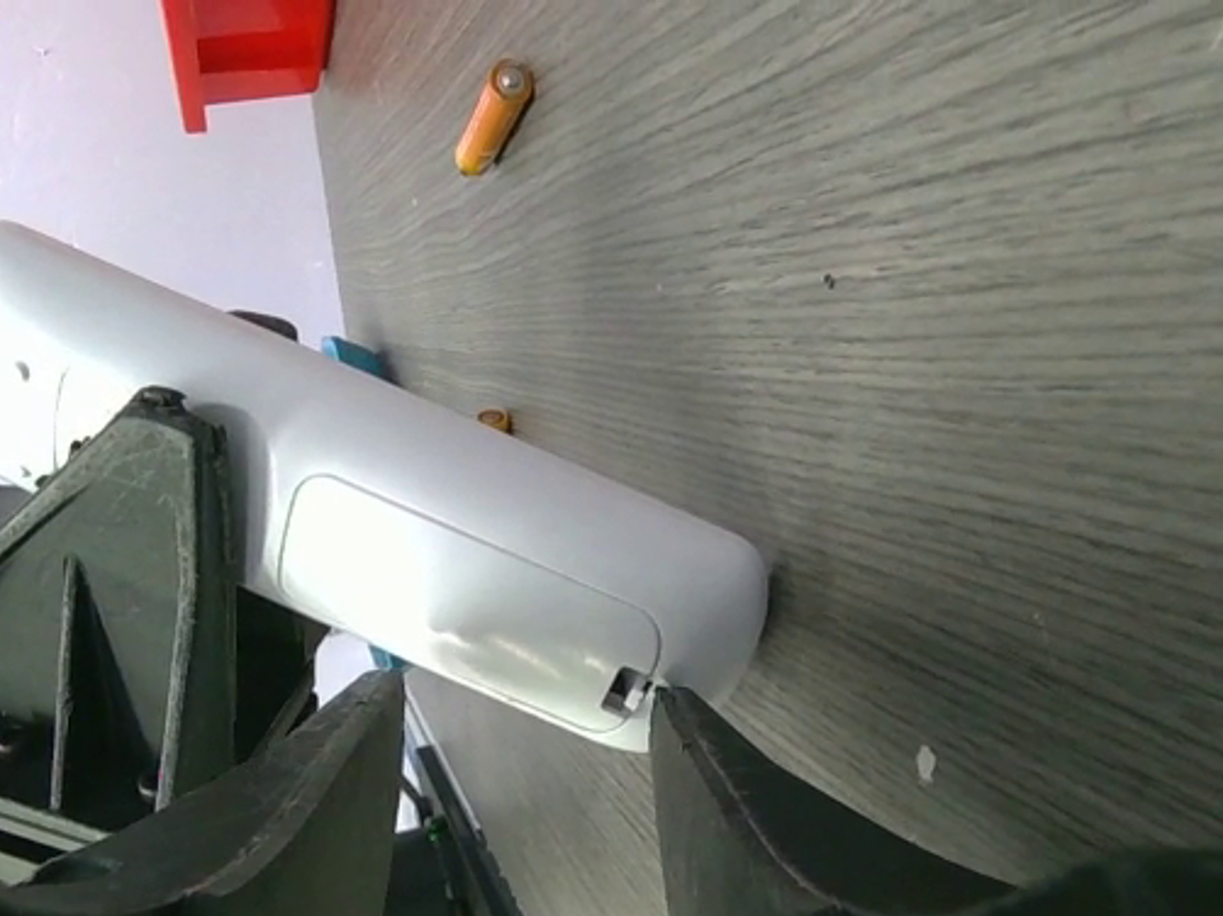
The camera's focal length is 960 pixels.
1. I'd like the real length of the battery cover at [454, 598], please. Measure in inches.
At its longest, the battery cover at [454, 598] measures roughly 2.2 inches.
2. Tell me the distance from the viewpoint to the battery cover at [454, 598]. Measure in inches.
The distance between the lens and the battery cover at [454, 598] is 5.7 inches.
